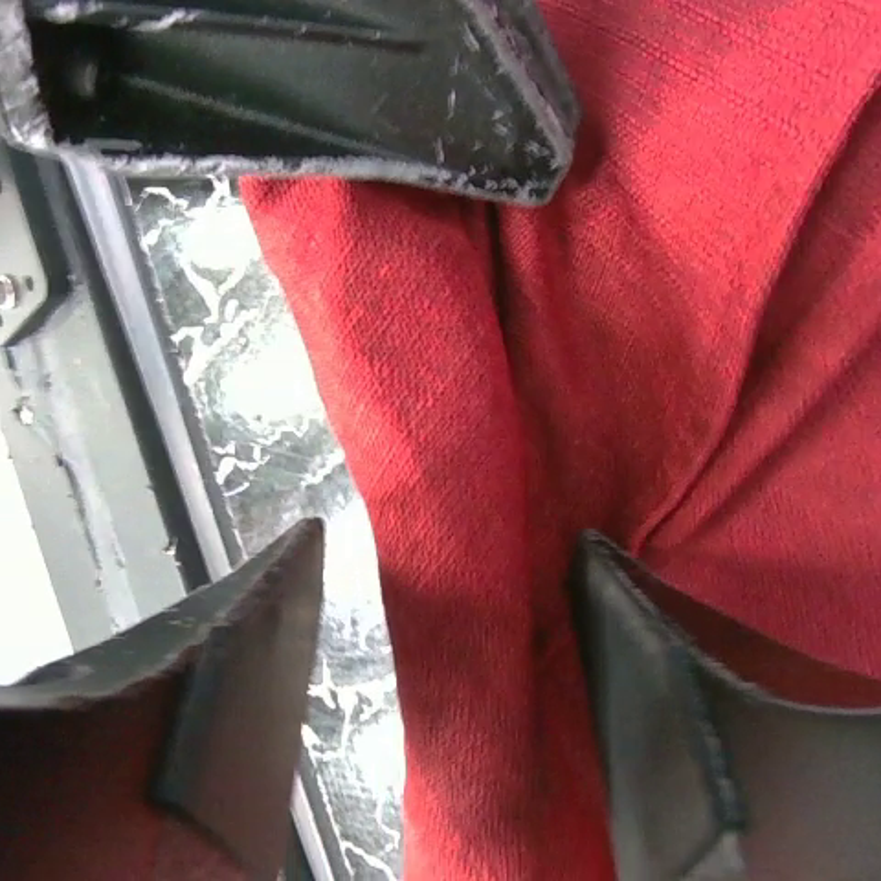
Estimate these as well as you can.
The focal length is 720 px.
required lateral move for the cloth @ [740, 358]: Right
